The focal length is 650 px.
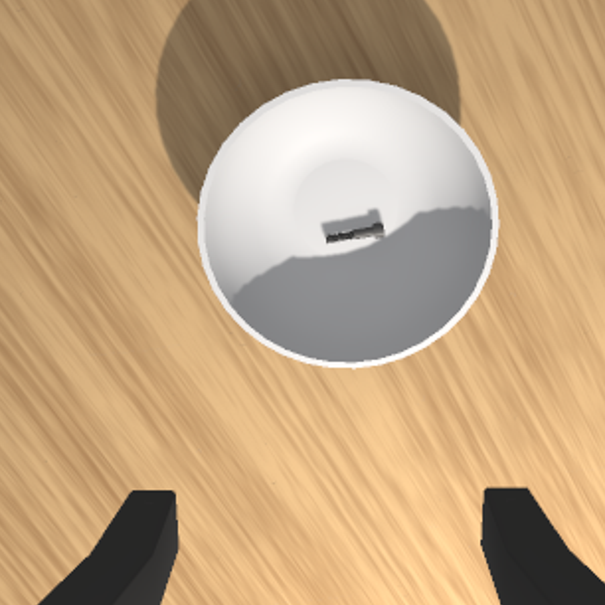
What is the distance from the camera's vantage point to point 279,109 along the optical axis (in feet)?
0.892

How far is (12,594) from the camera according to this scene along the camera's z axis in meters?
0.423

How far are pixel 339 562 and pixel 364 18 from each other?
1.012 feet

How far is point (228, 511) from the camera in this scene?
0.394m

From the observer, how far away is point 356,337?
31.9cm

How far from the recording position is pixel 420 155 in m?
0.297

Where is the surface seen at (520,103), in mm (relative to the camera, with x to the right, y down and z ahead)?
(104, -95, 297)

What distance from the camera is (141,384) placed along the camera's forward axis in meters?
0.363

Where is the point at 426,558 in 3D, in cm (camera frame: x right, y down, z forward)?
(7.5, 15.1, 40.4)

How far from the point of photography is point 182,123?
0.306 metres

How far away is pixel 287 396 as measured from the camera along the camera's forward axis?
36.3cm
